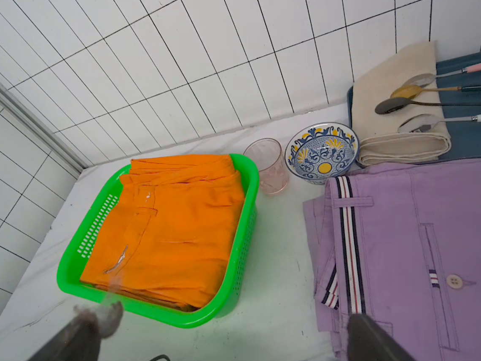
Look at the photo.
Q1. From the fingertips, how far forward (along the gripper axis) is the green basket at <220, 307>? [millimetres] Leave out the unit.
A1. 179

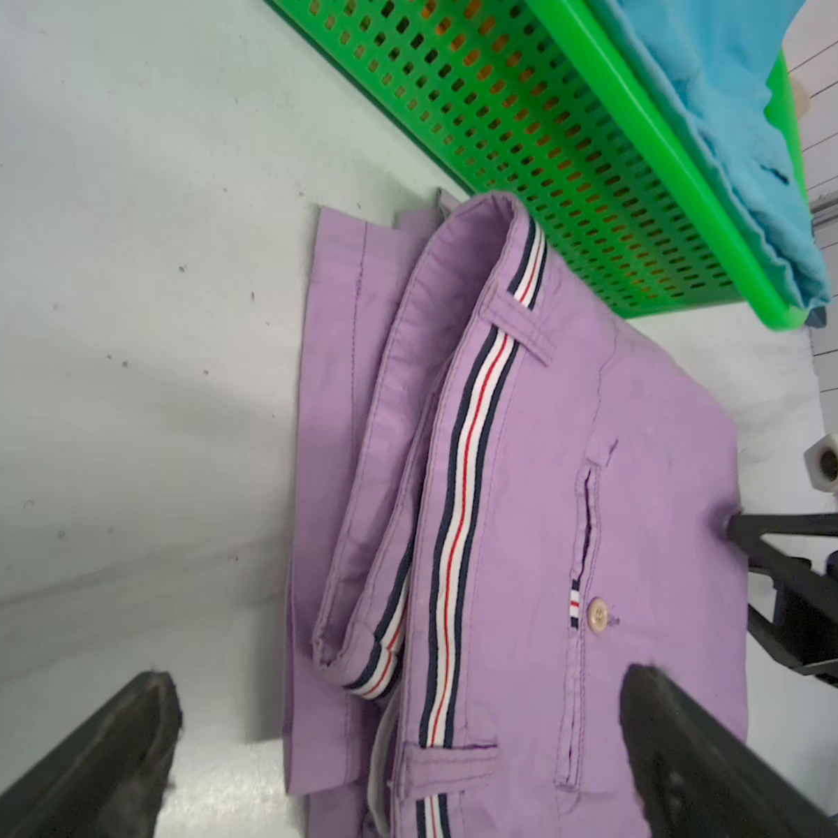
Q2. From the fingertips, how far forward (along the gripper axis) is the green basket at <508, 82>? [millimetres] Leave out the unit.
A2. 165

